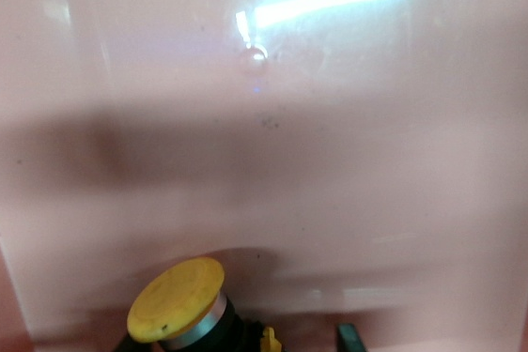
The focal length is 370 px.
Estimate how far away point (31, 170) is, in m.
0.138
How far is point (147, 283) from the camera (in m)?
0.154
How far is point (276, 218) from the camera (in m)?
0.142
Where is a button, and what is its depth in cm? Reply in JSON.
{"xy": [177, 301], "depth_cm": 12.6}
